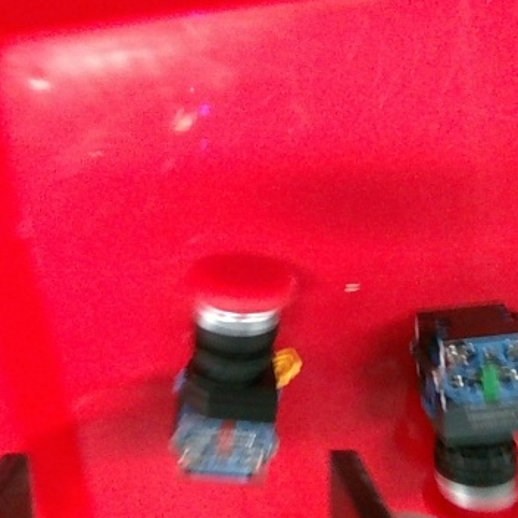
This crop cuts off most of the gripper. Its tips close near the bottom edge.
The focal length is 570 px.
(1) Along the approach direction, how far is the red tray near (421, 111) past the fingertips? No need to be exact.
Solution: Roughly 3 centimeters.
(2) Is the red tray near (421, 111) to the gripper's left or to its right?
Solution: Right, that's it.
